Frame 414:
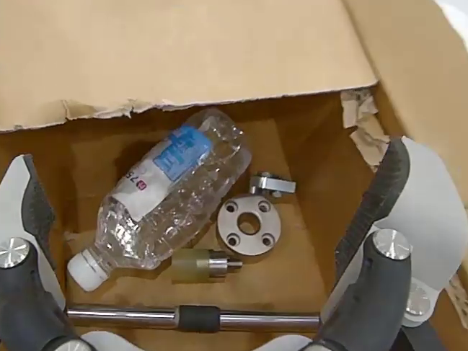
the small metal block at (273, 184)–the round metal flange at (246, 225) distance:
4.6 cm
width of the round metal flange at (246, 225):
5.9 cm
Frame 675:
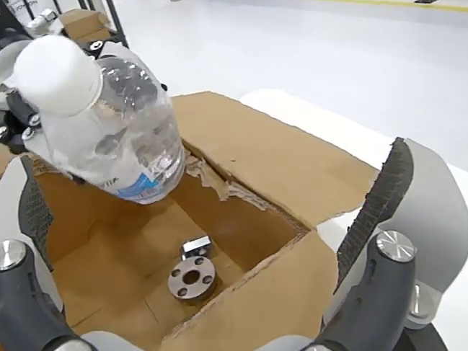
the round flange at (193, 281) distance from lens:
40.2 cm
